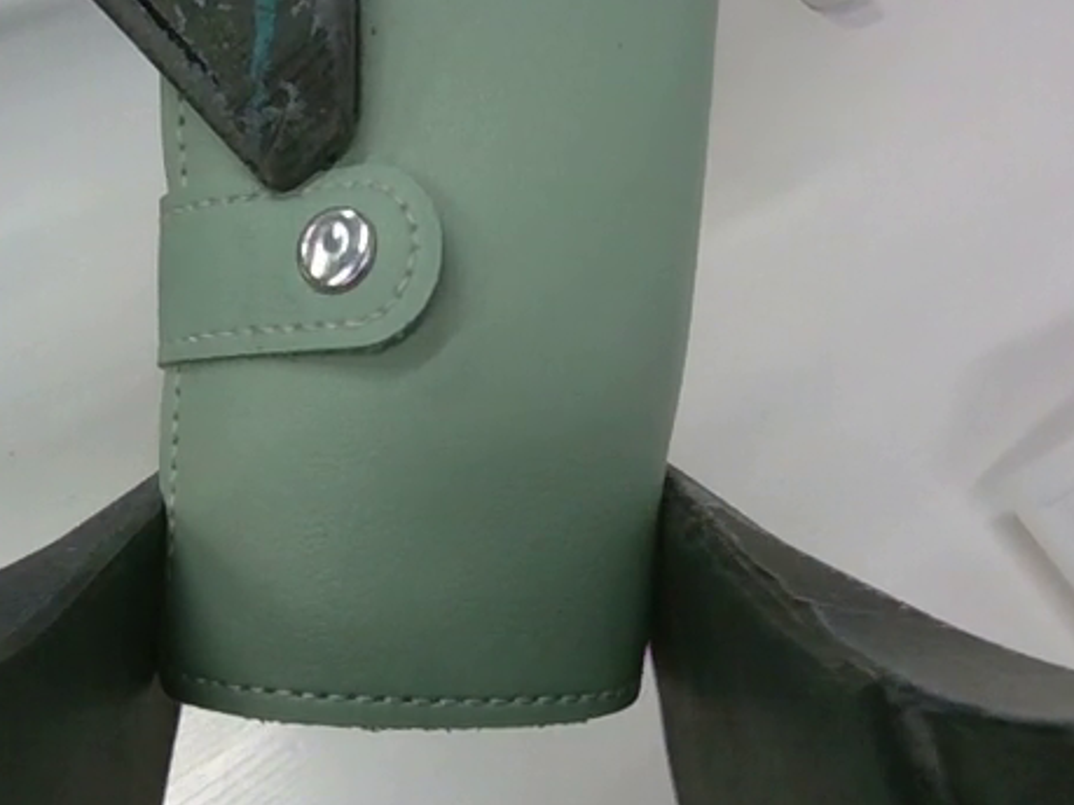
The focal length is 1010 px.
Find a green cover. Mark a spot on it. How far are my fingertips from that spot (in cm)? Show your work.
Where the fingertips would meet: pixel (416, 482), depth ≈ 15.0 cm
Green cover: pixel (422, 417), depth ≈ 11.6 cm
Forward = object depth − fingertip depth = 11.6 − 15.0 = -3.4 cm
Right of the fingertips ≈ 0.1 cm
Down from the fingertips ≈ -1.1 cm
Distance = √(forward² + right² + down²) = √((-3.4)² + 0.1² + (-1.1)²) = 3.6 cm
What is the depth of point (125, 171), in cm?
46.9
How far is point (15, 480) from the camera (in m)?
0.385
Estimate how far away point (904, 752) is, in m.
0.065
